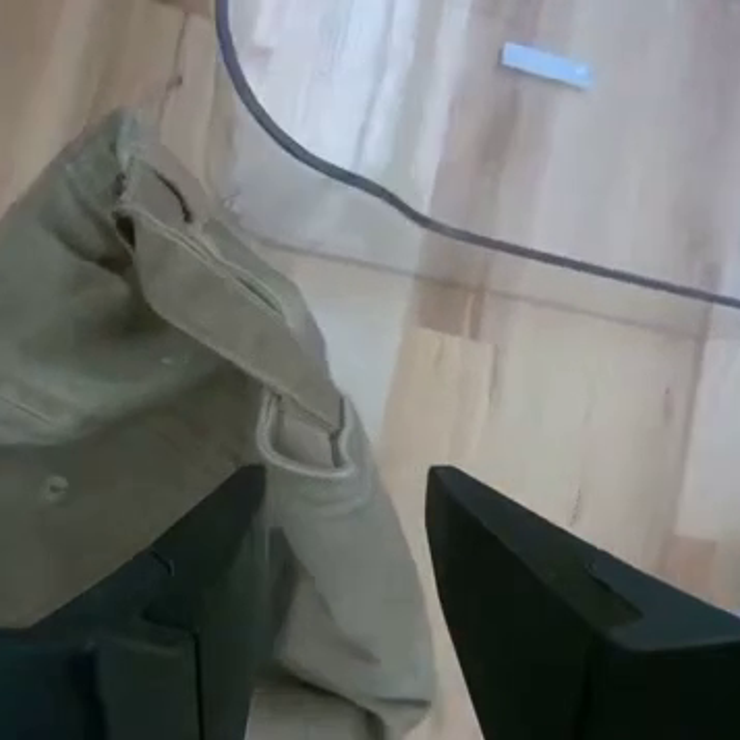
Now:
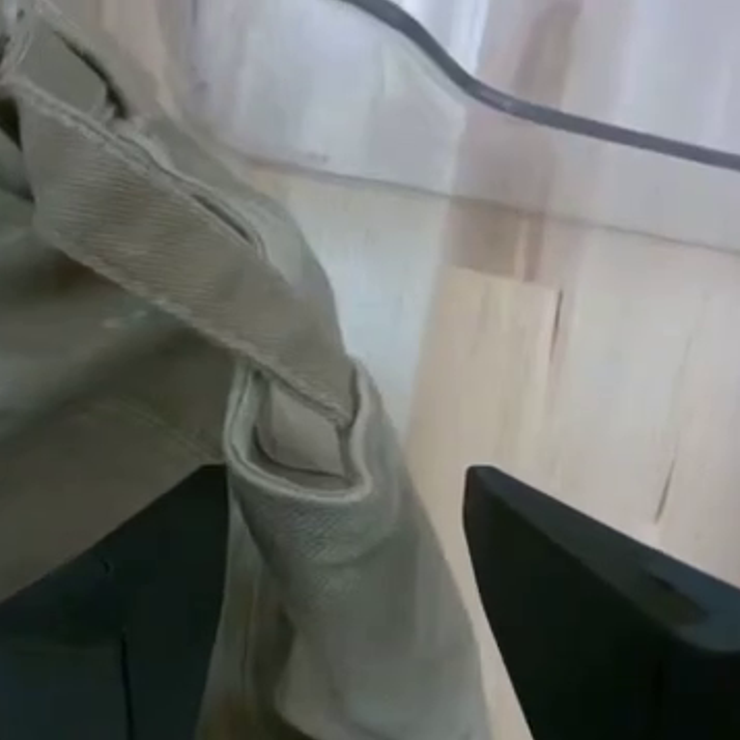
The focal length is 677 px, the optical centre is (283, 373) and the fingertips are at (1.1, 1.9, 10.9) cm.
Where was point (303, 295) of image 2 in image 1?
[308, 348]
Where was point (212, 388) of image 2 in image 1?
[231, 413]
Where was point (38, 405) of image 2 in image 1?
[120, 415]
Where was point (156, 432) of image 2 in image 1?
[187, 443]
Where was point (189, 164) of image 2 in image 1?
[230, 252]
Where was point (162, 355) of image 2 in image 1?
[201, 384]
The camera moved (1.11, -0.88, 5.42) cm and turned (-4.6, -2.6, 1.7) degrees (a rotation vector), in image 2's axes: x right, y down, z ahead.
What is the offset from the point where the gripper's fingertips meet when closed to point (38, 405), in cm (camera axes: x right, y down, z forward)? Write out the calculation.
Same point in image 1: (120, 415)
Lens distortion: small
Corrected for the turn = (120, 415) rotated by (4.6, 2.6, -1.7) degrees = (153, 365)
Parallax in x = 153 − 38 = 115 px
Pixels from centre = 153 − 283 = -130 px
Depth = (focal length × move right − pixels from centre × move ahead) / parallax = (677 × 1.11 − (-130) × 5.42) / 115 = (751.47 − (-704.6)) / 115 = 1456.07 / 115 = 12.7 cm
Right of the camera = (x − centre x) × depth / focal length = (38 − 283) × 12.7 / 677 = -4.6 cm
Down from the camera = (y − centre y) × depth / focal length = (405 − 373) × 12.7 / 677 = 0.6 cm
Offset = (right, down, depth) − fingertips = (-4.6, 0.6, 12.7) − (1.1, 1.9, 10.9) = (-5.7, -1.3, 1.8) cm
Between the fingers? no
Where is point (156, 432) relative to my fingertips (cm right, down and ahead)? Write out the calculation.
Same point in image 1: (187, 443)
Lens distortion: small
Corrected for the turn = (187, 443) rotated by (4.6, 2.6, -1.7) degrees = (220, 391)
Parallax in x = 220 − 156 = 64 px
Pixels from centre = 220 − 283 = -63 px
Depth = (focal length × move right − pixels from centre × move ahead) / parallax = (677 × 1.11 − (-63) × 5.42) / 64 = (751.47 − (-341.46)) / 64 = 1092.93 / 64 = 17.1 cm
Right of the camera = (x − centre x) × depth / focal length = (156 − 283) × 17.1 / 677 = -3.2 cm
Down from the camera = (y − centre y) × depth / focal length = (432 − 373) × 17.1 / 677 = 1.5 cm
Offset = (right, down, depth) − fingertips = (-3.2, 1.5, 17.1) − (1.1, 1.9, 10.9) = (-4.3, -0.4, 6.2) cm
Between the fingers? no
